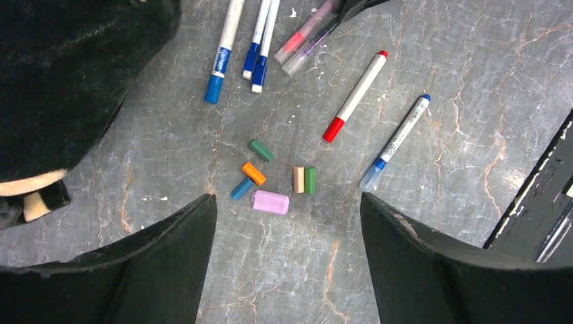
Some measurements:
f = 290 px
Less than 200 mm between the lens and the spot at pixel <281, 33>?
No.
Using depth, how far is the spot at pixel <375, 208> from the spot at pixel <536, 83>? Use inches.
~14.5 in.
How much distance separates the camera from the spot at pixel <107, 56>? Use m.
~0.228 m.
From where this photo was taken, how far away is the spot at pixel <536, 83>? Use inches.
~13.8 in.
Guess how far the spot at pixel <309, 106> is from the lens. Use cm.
~34.7 cm.
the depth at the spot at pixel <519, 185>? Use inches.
~14.2 in.
